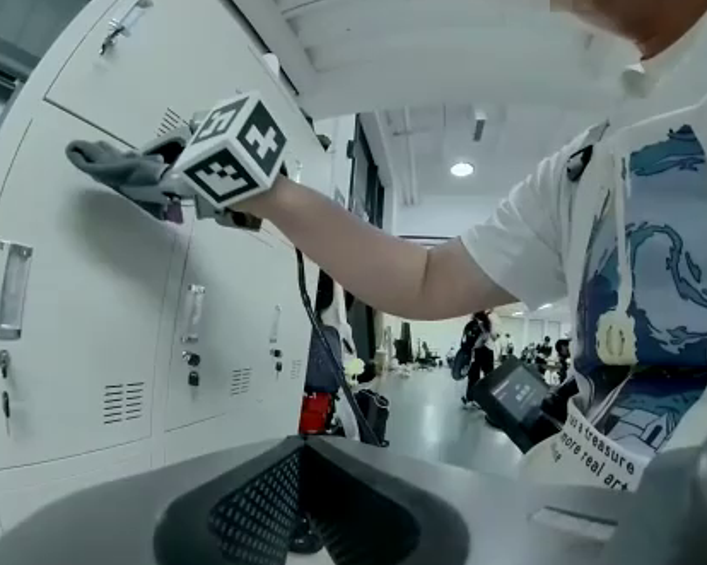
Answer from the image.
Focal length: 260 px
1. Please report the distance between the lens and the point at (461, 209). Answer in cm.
593.6 cm
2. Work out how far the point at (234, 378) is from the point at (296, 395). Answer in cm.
35.0 cm
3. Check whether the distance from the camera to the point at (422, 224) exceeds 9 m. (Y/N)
N
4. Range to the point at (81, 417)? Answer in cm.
19.0 cm
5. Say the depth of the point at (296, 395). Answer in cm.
80.0 cm
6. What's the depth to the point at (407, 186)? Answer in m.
5.991 m
